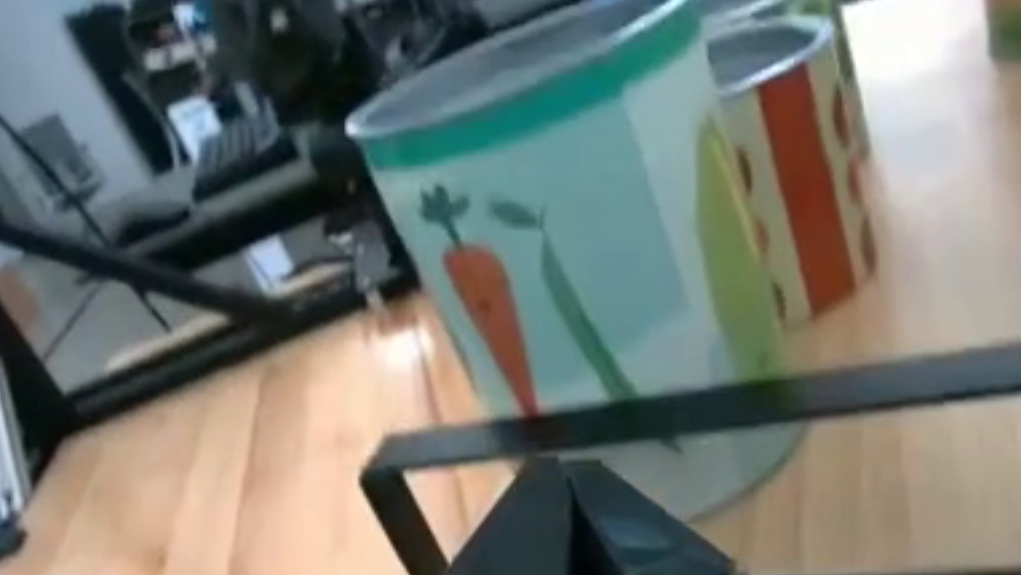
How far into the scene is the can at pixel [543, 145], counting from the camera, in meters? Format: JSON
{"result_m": 0.13}
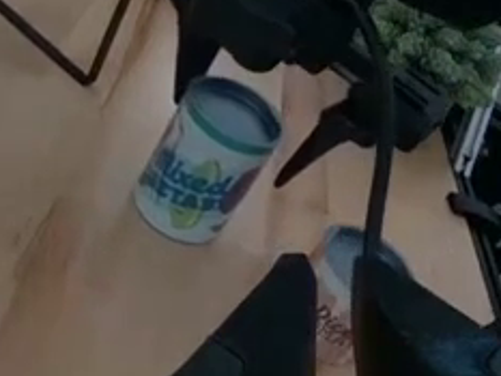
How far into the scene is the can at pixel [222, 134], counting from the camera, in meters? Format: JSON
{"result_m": 0.39}
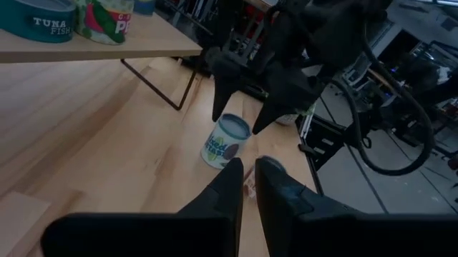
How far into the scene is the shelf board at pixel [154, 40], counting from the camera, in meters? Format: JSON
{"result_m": 0.36}
